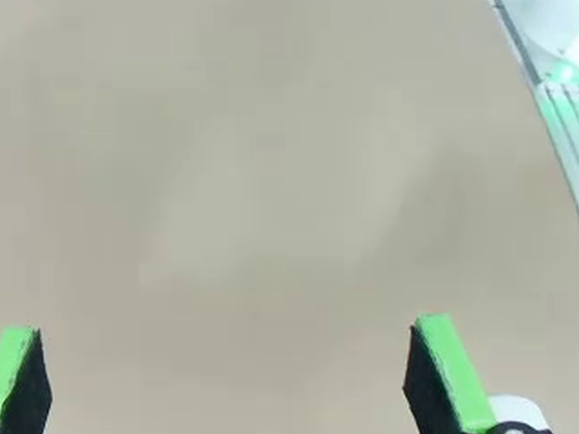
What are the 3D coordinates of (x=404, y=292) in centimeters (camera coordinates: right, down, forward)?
(8.1, 5.3, 45.9)

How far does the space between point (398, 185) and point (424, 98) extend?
4.45 inches

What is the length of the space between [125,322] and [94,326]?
0.068 ft

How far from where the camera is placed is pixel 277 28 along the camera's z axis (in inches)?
25.03

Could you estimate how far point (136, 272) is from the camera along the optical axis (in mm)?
447

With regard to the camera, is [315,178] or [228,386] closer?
[228,386]

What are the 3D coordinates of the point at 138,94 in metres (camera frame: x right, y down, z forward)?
(-0.132, -0.106, 0.556)

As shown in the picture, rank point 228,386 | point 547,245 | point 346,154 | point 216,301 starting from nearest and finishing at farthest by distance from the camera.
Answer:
point 228,386 < point 216,301 < point 547,245 < point 346,154

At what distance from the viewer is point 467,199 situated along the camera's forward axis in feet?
1.699

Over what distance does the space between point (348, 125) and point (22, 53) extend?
31.7cm

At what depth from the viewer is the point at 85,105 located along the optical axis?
54.2 cm

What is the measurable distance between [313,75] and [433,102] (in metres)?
0.113

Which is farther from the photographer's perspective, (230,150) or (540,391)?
(230,150)

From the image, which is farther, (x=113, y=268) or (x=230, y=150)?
(x=230, y=150)

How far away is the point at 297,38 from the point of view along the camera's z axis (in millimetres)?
627

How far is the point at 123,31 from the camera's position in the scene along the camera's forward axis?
613mm

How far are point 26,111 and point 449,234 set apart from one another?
36.8cm

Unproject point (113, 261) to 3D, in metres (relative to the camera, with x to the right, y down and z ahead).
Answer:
(-0.123, 0.032, 0.450)

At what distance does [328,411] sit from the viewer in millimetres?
399

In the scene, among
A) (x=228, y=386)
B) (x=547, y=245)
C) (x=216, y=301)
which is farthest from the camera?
(x=547, y=245)

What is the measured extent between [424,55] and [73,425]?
18.43 inches

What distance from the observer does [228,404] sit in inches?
15.56

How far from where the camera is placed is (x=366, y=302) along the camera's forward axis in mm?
451
